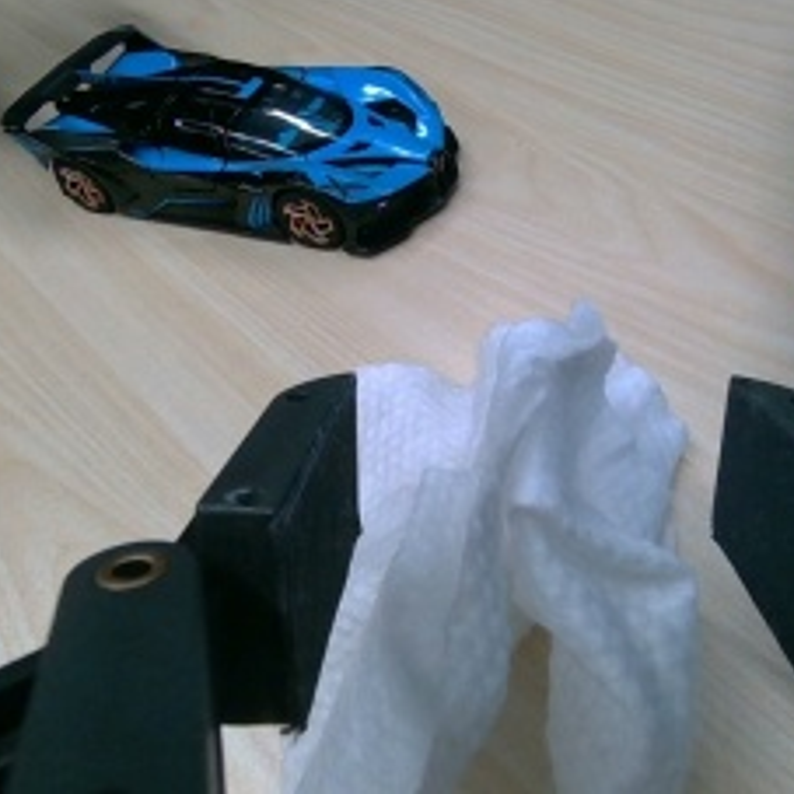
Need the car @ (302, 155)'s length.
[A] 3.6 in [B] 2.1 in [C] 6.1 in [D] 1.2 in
[C] 6.1 in
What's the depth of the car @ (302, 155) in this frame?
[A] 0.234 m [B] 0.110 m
[A] 0.234 m
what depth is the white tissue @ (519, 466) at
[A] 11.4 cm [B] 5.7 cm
[A] 11.4 cm
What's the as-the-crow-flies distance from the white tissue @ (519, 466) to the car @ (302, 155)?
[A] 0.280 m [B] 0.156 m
[B] 0.156 m
